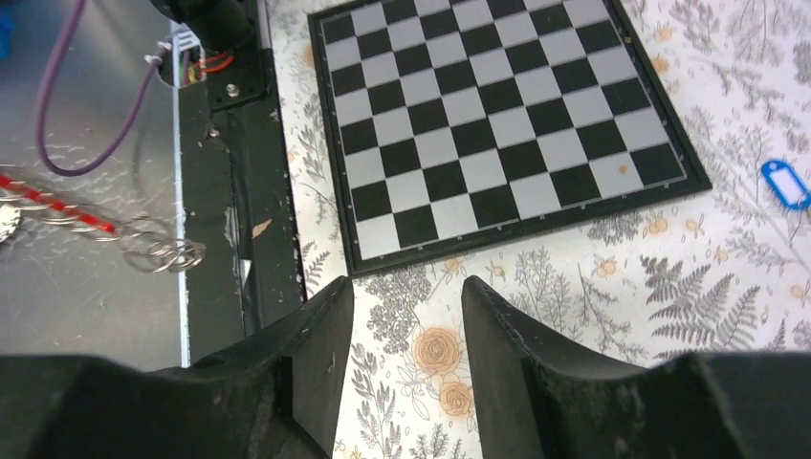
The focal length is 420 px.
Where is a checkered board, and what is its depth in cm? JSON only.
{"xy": [505, 133], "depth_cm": 38.5}
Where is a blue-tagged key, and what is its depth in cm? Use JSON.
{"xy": [784, 181], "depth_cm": 34.7}
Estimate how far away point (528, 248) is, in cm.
37.1
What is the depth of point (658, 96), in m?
0.37
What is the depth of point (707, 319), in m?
0.33
